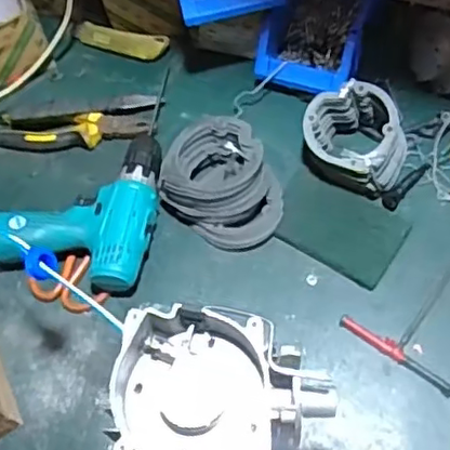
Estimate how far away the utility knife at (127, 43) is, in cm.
87.3
